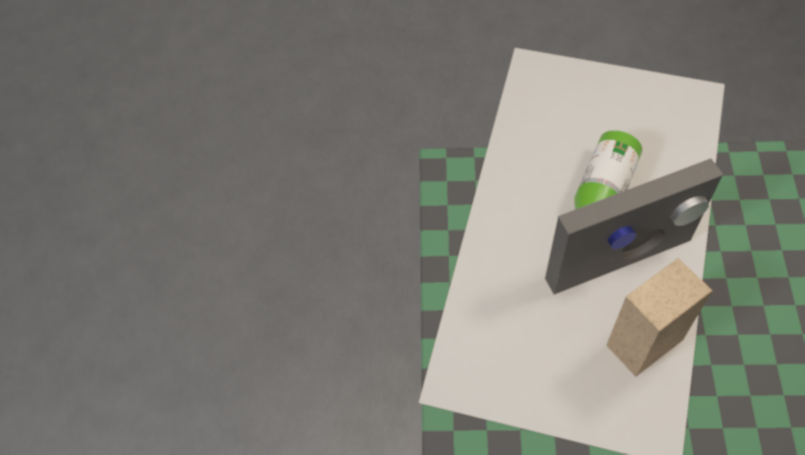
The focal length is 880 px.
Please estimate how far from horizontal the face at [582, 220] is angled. 0 degrees
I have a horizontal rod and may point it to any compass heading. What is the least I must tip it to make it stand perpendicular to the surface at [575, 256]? 0 degrees
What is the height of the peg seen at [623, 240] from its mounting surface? 8 mm
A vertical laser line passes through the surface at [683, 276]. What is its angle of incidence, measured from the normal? 0 degrees
